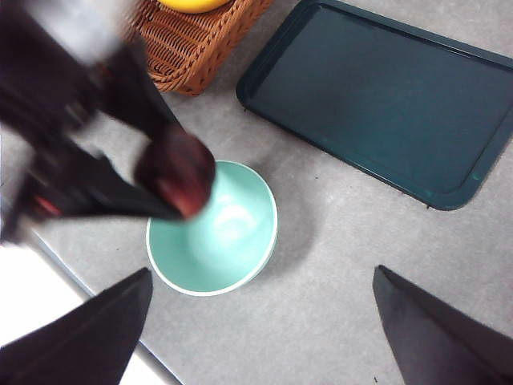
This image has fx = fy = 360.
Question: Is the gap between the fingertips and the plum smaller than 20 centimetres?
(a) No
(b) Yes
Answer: (b)

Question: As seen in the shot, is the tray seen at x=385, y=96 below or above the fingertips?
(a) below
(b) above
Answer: (b)

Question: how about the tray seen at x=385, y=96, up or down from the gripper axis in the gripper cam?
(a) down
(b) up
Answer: (b)

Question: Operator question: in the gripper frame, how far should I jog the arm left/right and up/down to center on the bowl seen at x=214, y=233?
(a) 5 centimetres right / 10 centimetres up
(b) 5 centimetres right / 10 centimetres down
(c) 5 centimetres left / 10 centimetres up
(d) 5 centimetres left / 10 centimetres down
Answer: (d)

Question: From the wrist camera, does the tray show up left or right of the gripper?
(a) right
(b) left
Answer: (a)

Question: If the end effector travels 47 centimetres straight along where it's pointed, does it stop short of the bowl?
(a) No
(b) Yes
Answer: (a)

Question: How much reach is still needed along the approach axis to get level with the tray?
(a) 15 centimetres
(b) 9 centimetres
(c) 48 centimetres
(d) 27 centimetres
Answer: (d)

